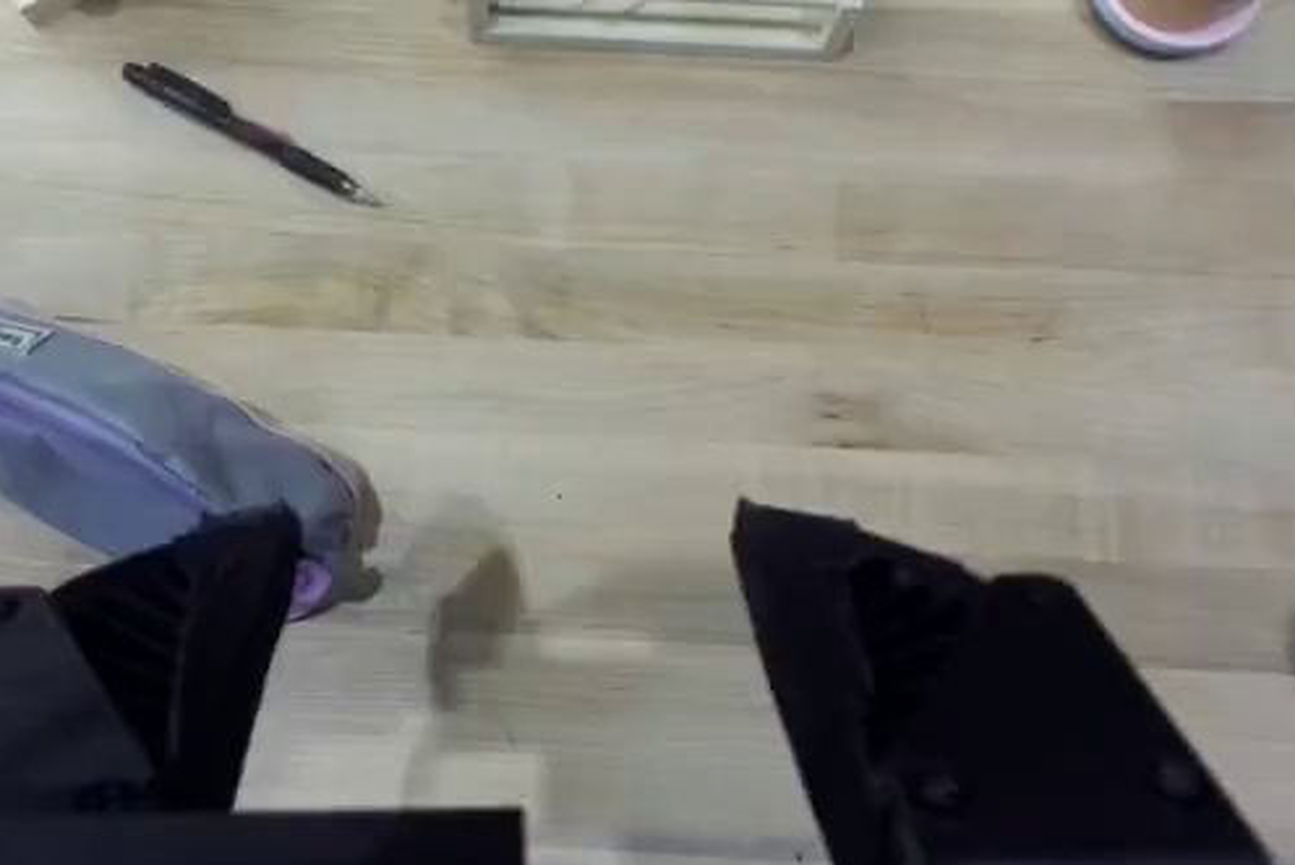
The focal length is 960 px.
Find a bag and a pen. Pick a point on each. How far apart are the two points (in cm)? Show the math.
Bag: pixel (110, 429), depth ≈ 34.2 cm
Pen: pixel (244, 129), depth ≈ 46.6 cm
Gap across the image ≈ 15.1 cm
Depth gap = 46.6 − 34.2 = 12.4 cm
Straight-line distance = √(gap across the image² + depth gap²) = √(15.1² + 12.4²) = 19.5 cm
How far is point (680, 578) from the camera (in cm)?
42.6
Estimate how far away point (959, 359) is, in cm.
44.2
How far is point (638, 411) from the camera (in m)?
0.441
